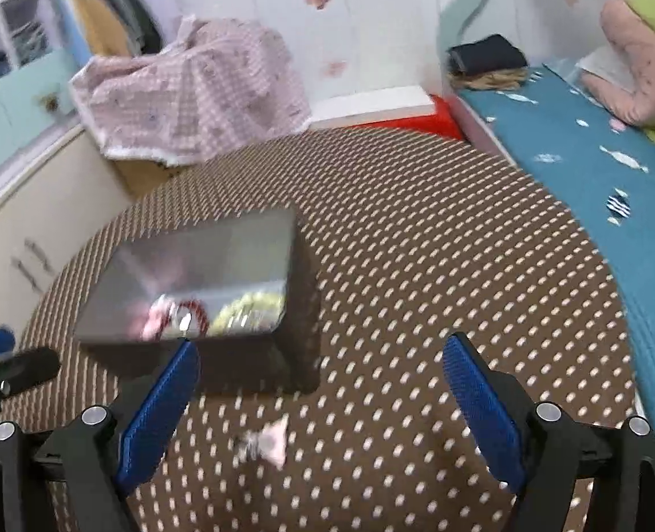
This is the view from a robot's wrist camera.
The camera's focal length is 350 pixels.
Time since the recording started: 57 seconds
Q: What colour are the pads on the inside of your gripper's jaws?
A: The pads are blue.
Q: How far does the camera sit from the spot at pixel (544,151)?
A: approximately 83.1 cm
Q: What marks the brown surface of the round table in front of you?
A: Rows of small pale dashes
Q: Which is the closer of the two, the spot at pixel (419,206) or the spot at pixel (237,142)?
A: the spot at pixel (419,206)
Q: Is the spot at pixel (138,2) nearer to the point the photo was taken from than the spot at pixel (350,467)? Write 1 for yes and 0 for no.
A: 0
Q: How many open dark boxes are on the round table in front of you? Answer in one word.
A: One
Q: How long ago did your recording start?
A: The recording started 57 seconds ago.
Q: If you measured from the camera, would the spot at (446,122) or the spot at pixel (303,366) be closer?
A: the spot at pixel (303,366)
